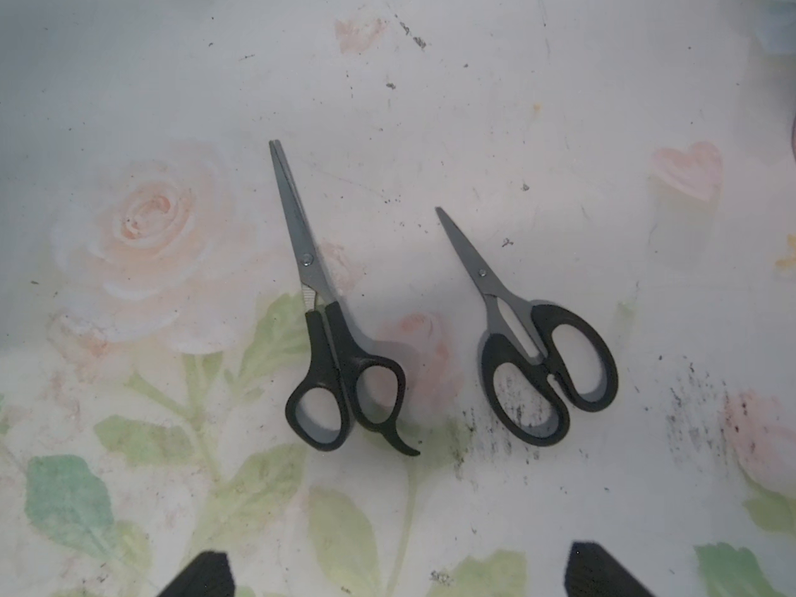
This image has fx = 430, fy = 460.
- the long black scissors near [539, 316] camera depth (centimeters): 20.1
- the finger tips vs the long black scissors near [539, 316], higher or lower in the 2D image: lower
